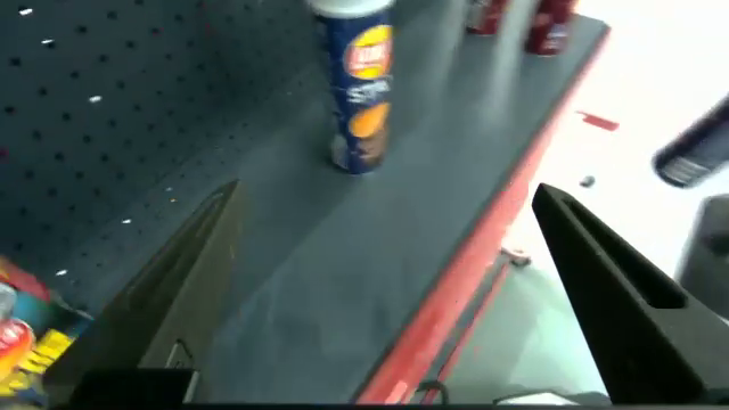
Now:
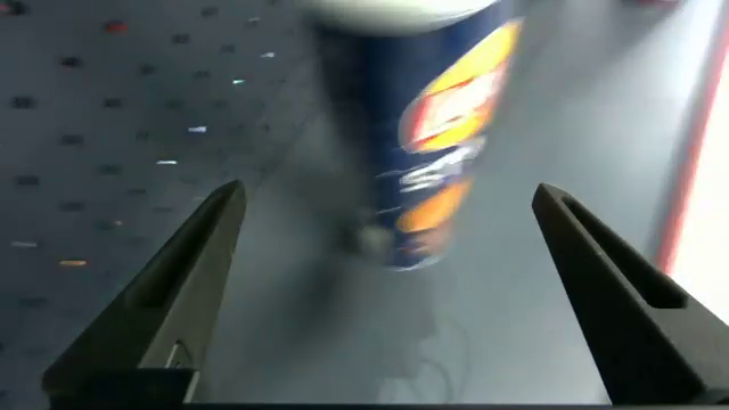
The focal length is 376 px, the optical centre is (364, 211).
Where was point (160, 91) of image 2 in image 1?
[243, 53]
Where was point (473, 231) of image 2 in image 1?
[404, 160]
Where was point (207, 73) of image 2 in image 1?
[266, 50]
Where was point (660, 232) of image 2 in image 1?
[509, 169]
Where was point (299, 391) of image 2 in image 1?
[290, 226]
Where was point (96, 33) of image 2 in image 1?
[225, 18]
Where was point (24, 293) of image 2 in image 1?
[162, 137]
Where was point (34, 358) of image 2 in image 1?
[154, 179]
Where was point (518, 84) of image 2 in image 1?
[450, 90]
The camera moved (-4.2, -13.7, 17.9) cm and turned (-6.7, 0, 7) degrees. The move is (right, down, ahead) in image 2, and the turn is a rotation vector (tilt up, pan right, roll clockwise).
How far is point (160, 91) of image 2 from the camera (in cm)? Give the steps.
Same point in image 1: (243, 53)
Lens distortion: small
Corrected for the turn = (243, 53) rotated by (6.7, 0, -7) degrees = (214, 16)
Shift in y = 16 - 91 = -75 px
Pixels from centre = 16 - 211 = -195 px
Depth = (focal length * move down - pixels from centre * move ahead) / shift = (376 * (-13.7) - (-195) * 17.9) / (-75) = (-5151.2 - (-3490.5)) / (-75) = -1660.7 / (-75) = 22.1 cm
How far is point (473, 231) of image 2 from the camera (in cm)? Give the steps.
Same point in image 1: (404, 160)
Lens distortion: small
Corrected for the turn = (404, 160) rotated by (6.7, 0, -7) degrees = (396, 110)
Shift in y = 110 - 231 = -121 px
Pixels from centre = 110 - 211 = -101 px
Depth = (focal length * move down - pixels from centre * move ahead) / shift = (376 * (-13.7) - (-101) * 17.9) / (-121) = (-5151.2 - (-1807.9)) / (-121) = -3343.3 / (-121) = 27.6 cm
